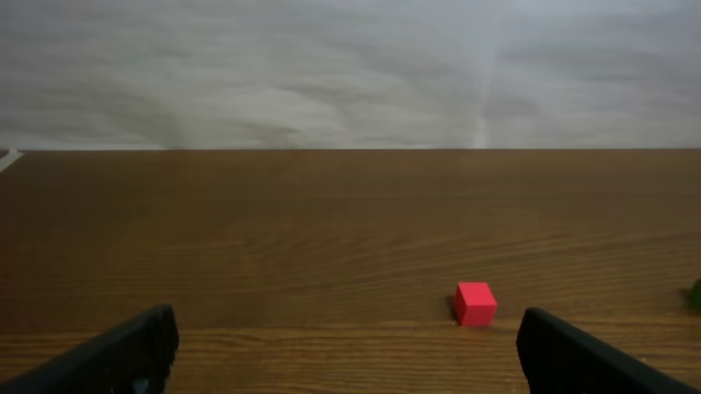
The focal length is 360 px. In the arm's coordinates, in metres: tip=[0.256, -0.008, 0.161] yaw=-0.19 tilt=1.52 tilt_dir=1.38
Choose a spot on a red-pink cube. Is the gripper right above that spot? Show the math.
Red-pink cube: pixel (475, 302)
Going straight down, the gripper lands: below the picture
Offset right in the picture ≈ 0.105 m
Offset up in the picture ≈ 0.159 m
Picture right, in the arm's axes = (cos(yaw), sin(yaw)) = (cos(-0.19), sin(-0.19)) = (0.982, -0.189)
Picture up, in the arm's axes = (-sin(yaw), cos(yaw)) = (0.189, 0.982)
Move = offset right × picture right + offset up × picture up = 0.105 × (0.982, -0.189) + 0.159 × (0.189, 0.982) = (0.133, 0.136) m
Goal = tip + move = (0.256, -0.008) + (0.133, 0.136) = (0.389, 0.128) m
Distance to move = √(0.133² + 0.136²) = 0.190 m
Lined up (within 0.02 m)? 0.190 ≥ 0.02, so no
